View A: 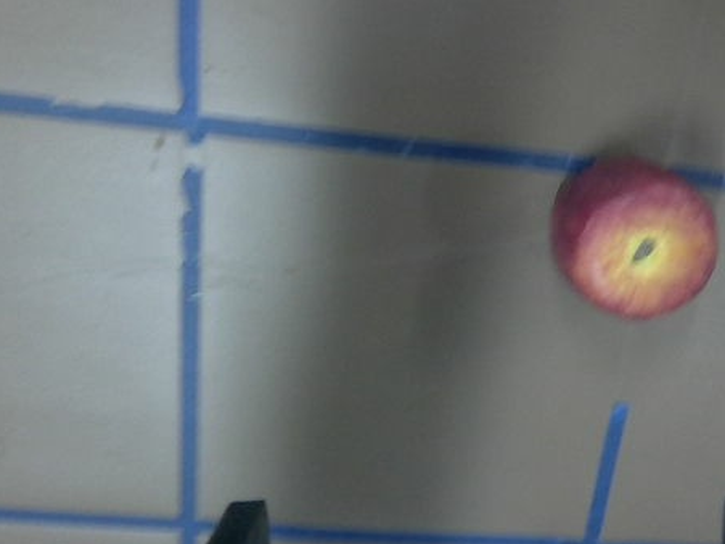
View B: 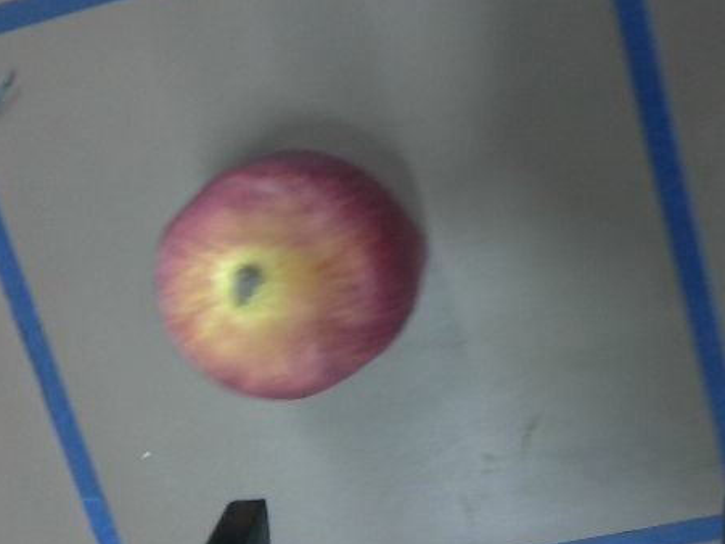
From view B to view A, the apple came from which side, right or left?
left

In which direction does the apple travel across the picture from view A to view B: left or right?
left

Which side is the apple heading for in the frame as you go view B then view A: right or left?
right

